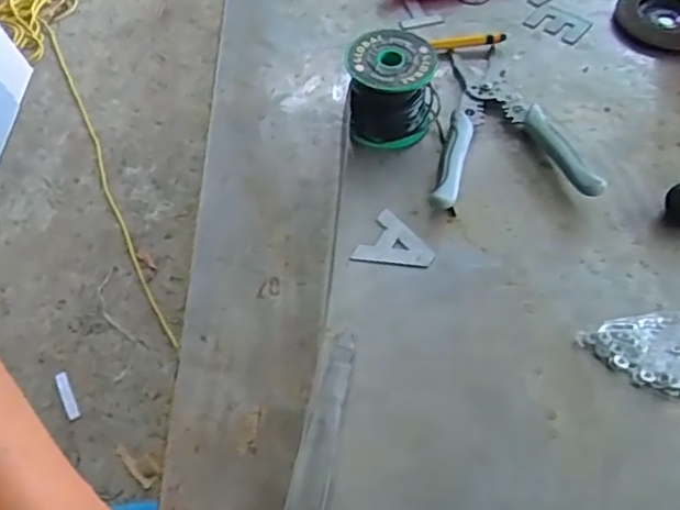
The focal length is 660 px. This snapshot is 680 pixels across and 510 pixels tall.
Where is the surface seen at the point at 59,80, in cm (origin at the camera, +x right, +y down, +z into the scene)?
(-74.2, -46.1, 174.3)

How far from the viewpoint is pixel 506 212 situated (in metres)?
0.51

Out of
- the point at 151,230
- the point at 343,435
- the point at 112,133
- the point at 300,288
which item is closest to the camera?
the point at 343,435

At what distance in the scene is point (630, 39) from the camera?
62.6cm

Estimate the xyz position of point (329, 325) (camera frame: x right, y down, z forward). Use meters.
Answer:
(-0.008, 0.049, 0.452)

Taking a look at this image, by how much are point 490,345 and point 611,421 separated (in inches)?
3.39

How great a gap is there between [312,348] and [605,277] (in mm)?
216

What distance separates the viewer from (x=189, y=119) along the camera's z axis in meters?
1.66

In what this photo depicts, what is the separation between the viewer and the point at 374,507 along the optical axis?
0.38m

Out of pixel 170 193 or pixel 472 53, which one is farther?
pixel 170 193

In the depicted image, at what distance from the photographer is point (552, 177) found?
0.53 metres

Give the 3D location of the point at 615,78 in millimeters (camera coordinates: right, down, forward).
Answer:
(251, -160, 599)

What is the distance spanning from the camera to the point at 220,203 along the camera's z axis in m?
0.52

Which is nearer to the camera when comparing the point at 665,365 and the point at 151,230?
the point at 665,365

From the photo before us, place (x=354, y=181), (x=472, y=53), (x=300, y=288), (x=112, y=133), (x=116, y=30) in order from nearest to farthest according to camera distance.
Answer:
(x=300, y=288)
(x=354, y=181)
(x=472, y=53)
(x=112, y=133)
(x=116, y=30)

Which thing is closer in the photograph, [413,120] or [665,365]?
[665,365]

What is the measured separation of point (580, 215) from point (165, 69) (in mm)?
1497

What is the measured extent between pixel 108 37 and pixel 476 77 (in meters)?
1.53

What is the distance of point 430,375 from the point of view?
1.409 ft

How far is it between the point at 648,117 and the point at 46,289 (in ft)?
3.90

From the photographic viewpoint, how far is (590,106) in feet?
1.89

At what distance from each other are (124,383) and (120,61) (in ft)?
3.17

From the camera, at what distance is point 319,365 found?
0.44 m
